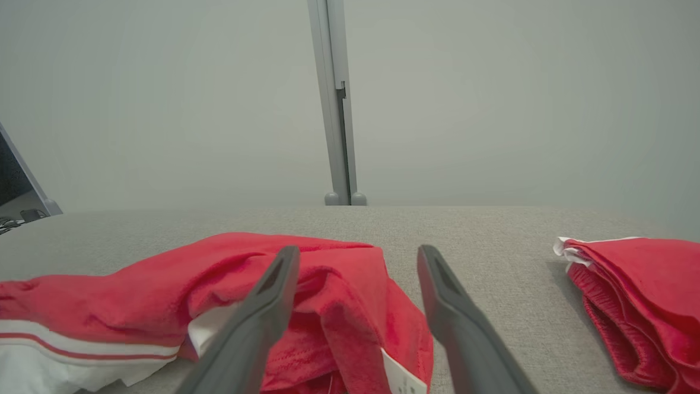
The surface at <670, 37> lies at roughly 0.520m from the camera.
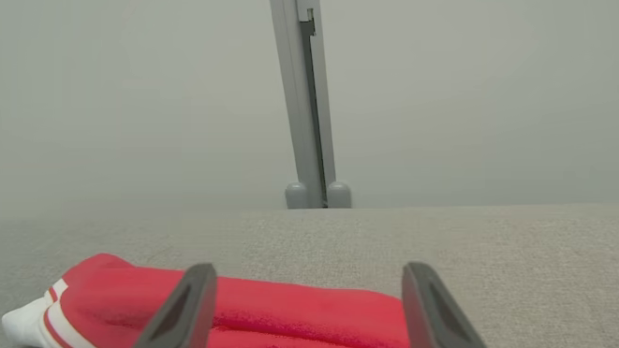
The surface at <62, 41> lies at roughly 0.744m from the camera.
